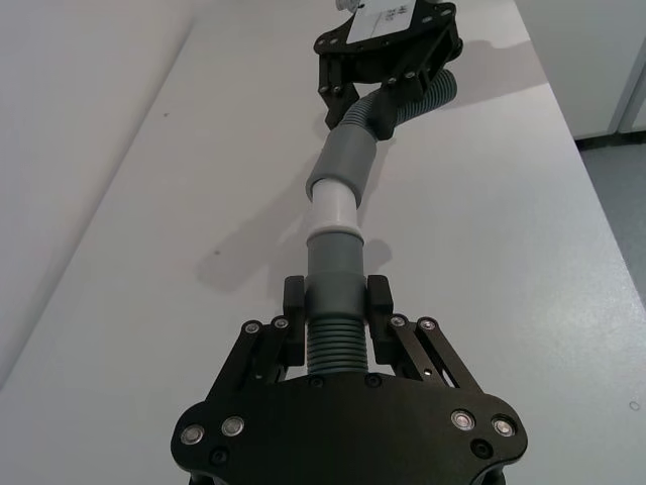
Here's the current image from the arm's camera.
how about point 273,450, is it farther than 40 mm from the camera Yes
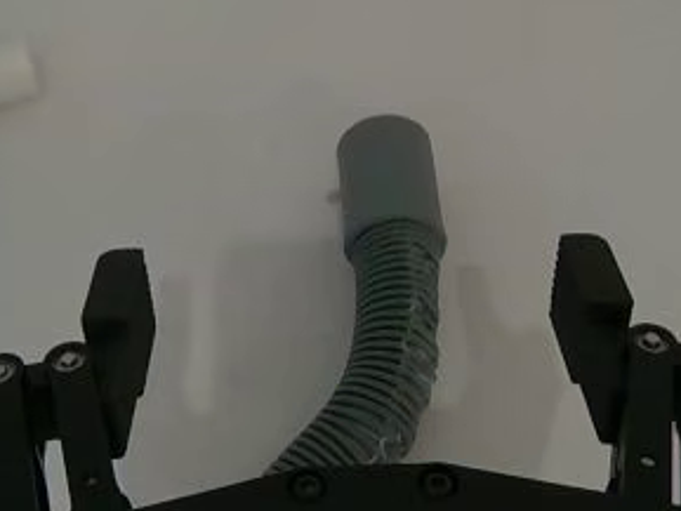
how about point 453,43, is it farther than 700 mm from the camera No
